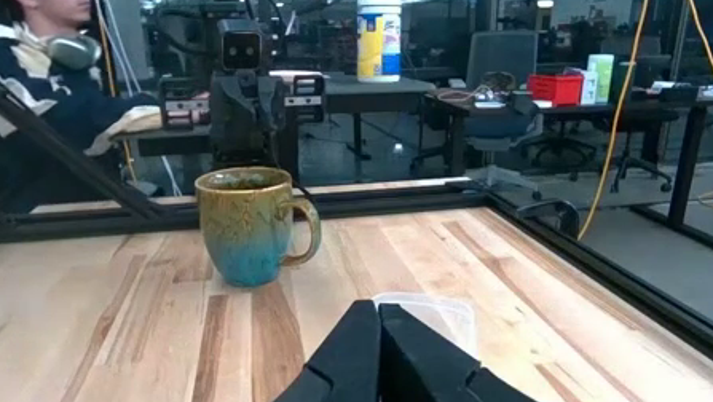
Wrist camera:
closer: the spot at [248, 31] or the spot at [99, 356]	the spot at [99, 356]
d(the spot at [99, 356], the spot at [248, 31])	36.4 cm
the spot at [409, 276] / the spot at [364, 329] distance	49.1 cm
viewer distance to the spot at [527, 101]	264.4 cm
the spot at [409, 276] camera range	57.2 cm
estimated depth of the spot at [364, 329]	8.8 cm
further back: the spot at [75, 342] or the spot at [402, 283]	the spot at [402, 283]
